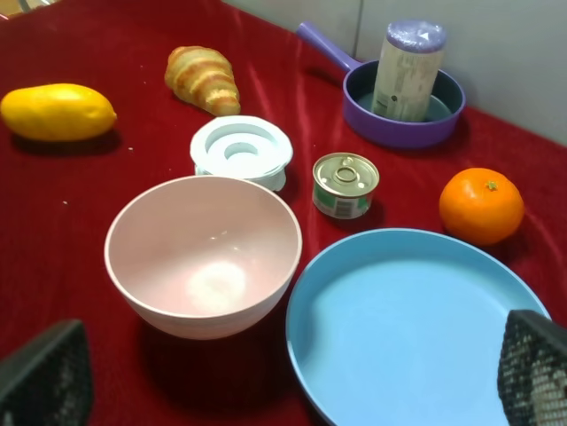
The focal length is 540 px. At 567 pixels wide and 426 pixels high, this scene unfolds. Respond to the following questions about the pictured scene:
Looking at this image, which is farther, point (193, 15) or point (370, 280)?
point (193, 15)

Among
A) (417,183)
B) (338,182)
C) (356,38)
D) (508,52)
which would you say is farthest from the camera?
(356,38)

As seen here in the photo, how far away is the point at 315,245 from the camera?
1.681 ft

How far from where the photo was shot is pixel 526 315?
4.14 inches

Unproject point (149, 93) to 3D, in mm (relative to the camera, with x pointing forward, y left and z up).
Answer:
(676, 170, 150)

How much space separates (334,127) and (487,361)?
1.066 ft

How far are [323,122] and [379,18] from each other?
7.46 inches

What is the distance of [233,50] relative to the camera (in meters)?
0.762

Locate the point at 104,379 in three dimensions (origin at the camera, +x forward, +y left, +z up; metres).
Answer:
(0.408, 0.136, -0.123)

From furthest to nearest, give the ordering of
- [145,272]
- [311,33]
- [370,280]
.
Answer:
[311,33] → [370,280] → [145,272]

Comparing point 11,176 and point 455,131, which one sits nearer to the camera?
point 11,176

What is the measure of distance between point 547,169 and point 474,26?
0.194 m

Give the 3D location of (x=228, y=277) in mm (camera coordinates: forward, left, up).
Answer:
(475, 50, -55)

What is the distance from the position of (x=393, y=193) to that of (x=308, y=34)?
26.2 centimetres

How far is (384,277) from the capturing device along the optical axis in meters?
0.484

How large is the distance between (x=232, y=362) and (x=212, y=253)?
0.347 ft

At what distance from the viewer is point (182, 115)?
64.7cm

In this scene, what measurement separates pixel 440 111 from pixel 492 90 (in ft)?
0.236

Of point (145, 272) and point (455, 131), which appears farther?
point (455, 131)

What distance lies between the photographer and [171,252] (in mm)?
471

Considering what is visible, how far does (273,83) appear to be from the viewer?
0.706 metres

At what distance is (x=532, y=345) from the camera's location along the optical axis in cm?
10.0

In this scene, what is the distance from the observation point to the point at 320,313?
17.81 inches
